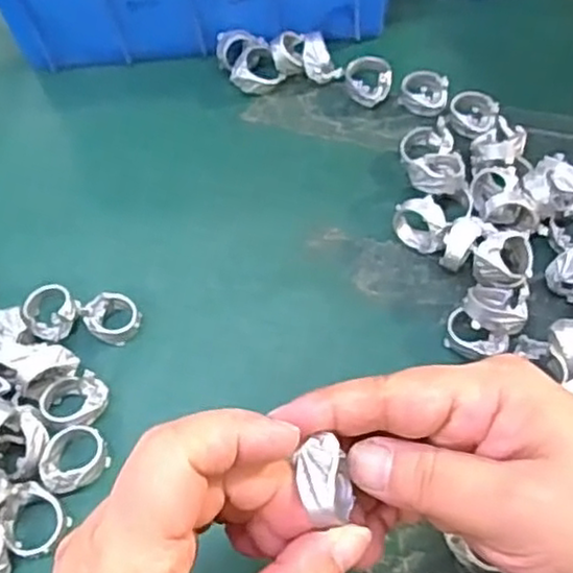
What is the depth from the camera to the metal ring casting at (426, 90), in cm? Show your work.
Opposite edges: (397, 97), (448, 97)
Physical span across the line of sight ≈ 2.9 cm
Span in the image = 448 − 397 = 51 px
Focal length ≈ 710 px
Distance from the camera = focal length × physical span ÷ span in the image = 710 × 2.9 ÷ 51 = 40.4 cm
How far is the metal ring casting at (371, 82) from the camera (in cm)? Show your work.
Opposite edges: (368, 55), (368, 108)
Physical span across the line of sight ≈ 3.0 cm
Span in the image = 108 − 55 = 53 px
Distance from the camera = focal length × physical span ÷ span in the image = 710 × 3.0 ÷ 53 = 40.2 cm
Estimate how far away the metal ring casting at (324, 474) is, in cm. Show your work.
Opposite edges: (312, 435), (333, 527)
Physical span across the line of sight ≈ 2.9 cm
Span in the image = √((333 − 312)² + (527 − 435)²) = 94 px
Distance from the camera = focal length × physical span ÷ span in the image = 710 × 2.9 ÷ 94 = 21.9 cm
